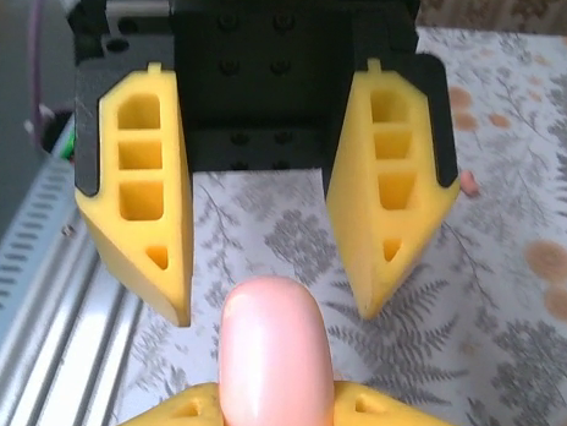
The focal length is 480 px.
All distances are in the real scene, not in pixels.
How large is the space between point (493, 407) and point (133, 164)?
11.72 inches

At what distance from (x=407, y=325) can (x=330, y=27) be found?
26.2cm

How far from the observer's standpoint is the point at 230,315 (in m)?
0.088

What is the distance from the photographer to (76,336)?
338 millimetres

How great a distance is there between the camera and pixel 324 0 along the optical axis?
0.471 ft

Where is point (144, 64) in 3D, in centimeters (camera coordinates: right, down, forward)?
(-3.8, -4.0, 12.9)

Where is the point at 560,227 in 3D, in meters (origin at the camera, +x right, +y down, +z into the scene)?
(0.240, 0.012, 0.419)

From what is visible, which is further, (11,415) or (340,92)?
(11,415)

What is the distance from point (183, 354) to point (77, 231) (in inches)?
5.80

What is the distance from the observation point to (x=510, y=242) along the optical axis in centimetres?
40.5

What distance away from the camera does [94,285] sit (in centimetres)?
36.4

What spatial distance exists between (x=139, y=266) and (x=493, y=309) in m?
0.325

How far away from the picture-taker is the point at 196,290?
1.197 feet

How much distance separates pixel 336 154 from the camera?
0.153 m

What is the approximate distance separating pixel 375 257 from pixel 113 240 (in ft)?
0.206

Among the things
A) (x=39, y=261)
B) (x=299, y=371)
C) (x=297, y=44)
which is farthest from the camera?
(x=39, y=261)

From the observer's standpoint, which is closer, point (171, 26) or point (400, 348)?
point (171, 26)

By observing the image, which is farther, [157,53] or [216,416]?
[157,53]

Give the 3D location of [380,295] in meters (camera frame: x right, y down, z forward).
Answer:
(0.023, 0.020, 0.115)

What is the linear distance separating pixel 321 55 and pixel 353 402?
0.106 metres

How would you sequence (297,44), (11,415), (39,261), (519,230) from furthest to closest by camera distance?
(519,230), (39,261), (11,415), (297,44)

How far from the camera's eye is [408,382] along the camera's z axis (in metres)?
0.325

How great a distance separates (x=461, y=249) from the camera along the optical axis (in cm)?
39.9
